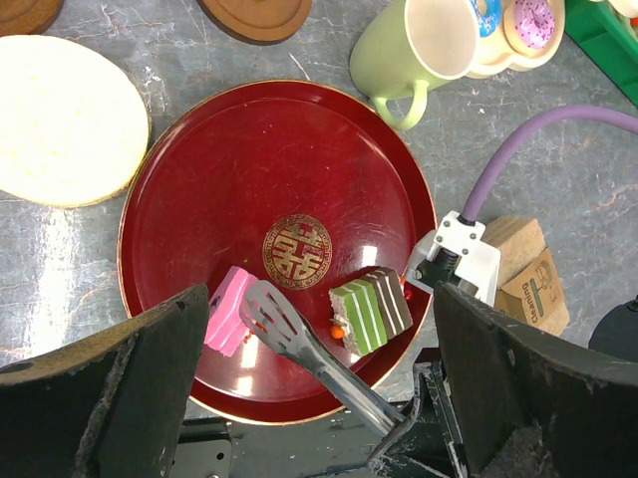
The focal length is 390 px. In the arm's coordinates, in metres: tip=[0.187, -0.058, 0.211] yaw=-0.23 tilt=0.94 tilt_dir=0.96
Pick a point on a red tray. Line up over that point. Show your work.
Red tray: at (266, 156)
Spot straight below the gripper: (212, 260)
Error right in the image: about 0.048 m
Error up in the image: about 0.091 m
Image right, in the arm's axes = (cos(yaw), sin(yaw)) = (cos(-0.23), sin(-0.23)) = (0.974, -0.228)
Image up, in the arm's axes = (-sin(yaw), cos(yaw)) = (0.228, 0.974)
Move = error right * image right + error up * image up = 0.048 * (0.974, -0.228) + 0.091 * (0.228, 0.974) = (0.068, 0.078) m
New position = tip + move = (0.187, -0.058) + (0.068, 0.078) = (0.255, 0.020) m
Distance to move = sqrt(0.068^2 + 0.078^2) = 0.103 m
Lined up before moving (within 0.02 m)? 0.103 >= 0.02, so no
